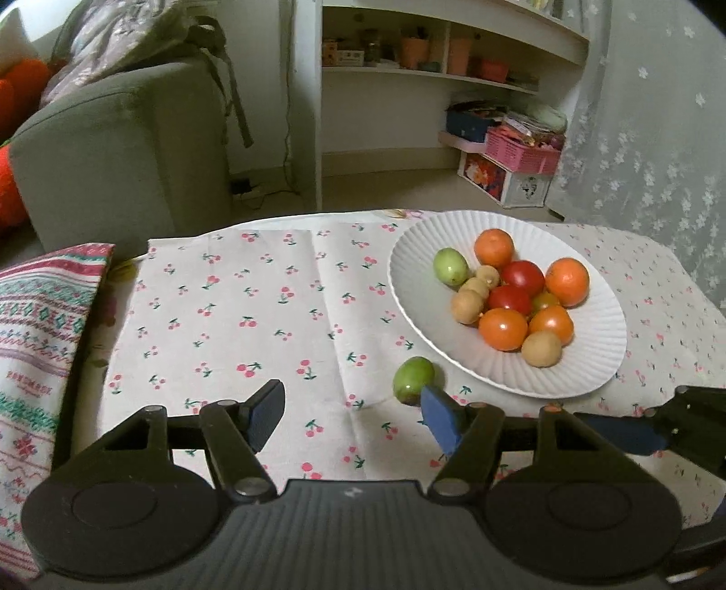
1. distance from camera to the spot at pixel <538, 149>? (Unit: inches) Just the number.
37.2
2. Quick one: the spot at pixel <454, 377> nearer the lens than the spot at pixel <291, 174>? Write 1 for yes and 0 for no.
1
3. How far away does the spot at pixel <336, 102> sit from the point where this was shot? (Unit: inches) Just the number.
41.0
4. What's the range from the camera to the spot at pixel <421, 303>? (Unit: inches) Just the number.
9.4
